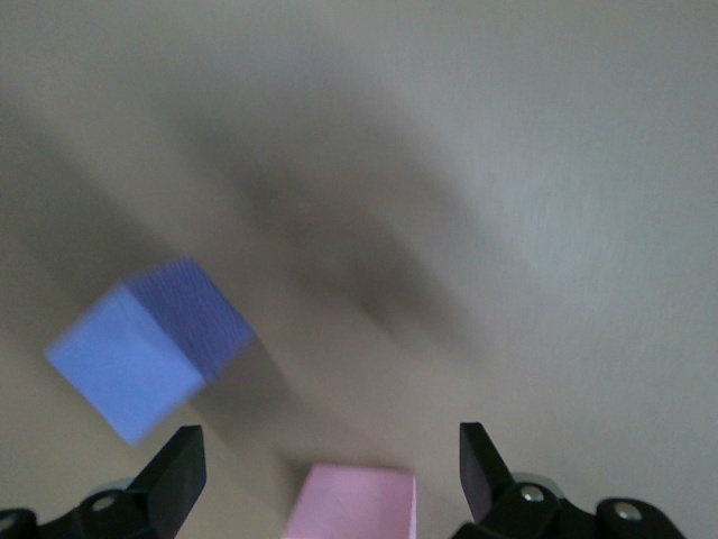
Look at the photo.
1. Depth reading at the purple block at (x=153, y=343)?
It's about 19.9 centimeters away.
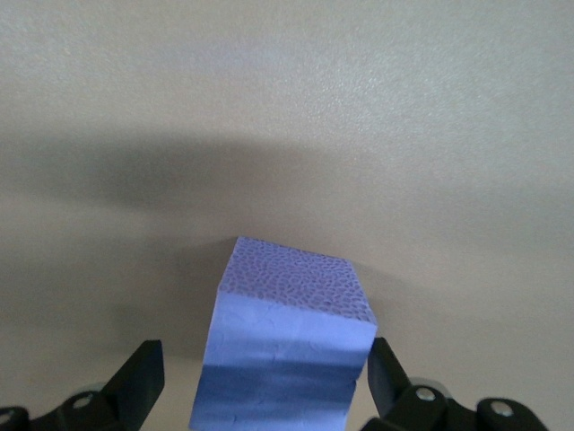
2. Depth reading at the purple cube at (x=287, y=350)?
It's about 12.2 centimeters away.
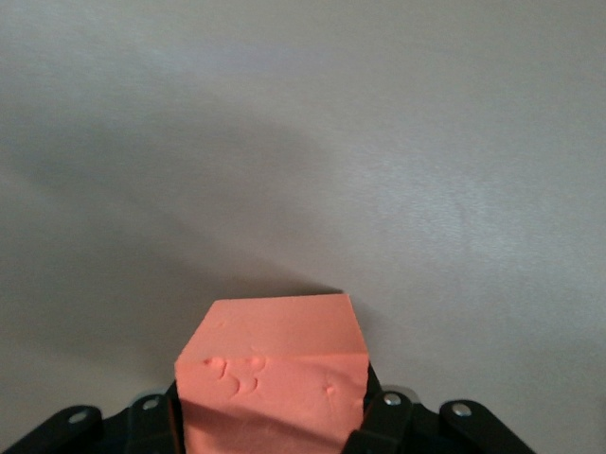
3. Depth reading at the orange cube at (x=275, y=378)?
It's about 11.4 centimeters away.
